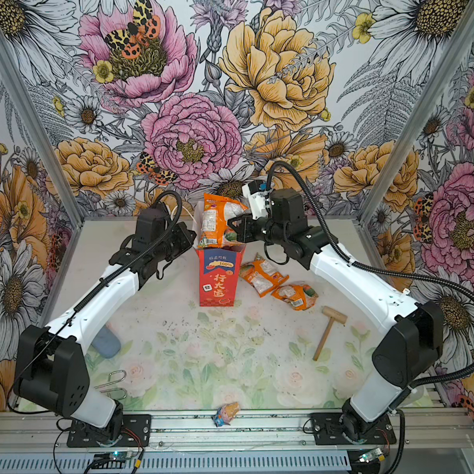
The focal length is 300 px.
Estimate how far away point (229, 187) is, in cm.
115.8
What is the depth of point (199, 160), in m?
1.072
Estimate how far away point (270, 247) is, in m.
0.719
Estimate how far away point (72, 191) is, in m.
1.170
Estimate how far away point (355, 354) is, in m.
0.881
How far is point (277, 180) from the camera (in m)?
1.142
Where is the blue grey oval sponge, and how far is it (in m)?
(109, 345), 0.879 m
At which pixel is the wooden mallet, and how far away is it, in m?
(334, 315), 0.942 m
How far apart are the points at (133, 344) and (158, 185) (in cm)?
58.6
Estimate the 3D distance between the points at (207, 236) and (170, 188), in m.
0.431
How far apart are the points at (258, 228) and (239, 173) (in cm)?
47.3
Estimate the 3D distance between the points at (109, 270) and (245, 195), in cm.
36.3
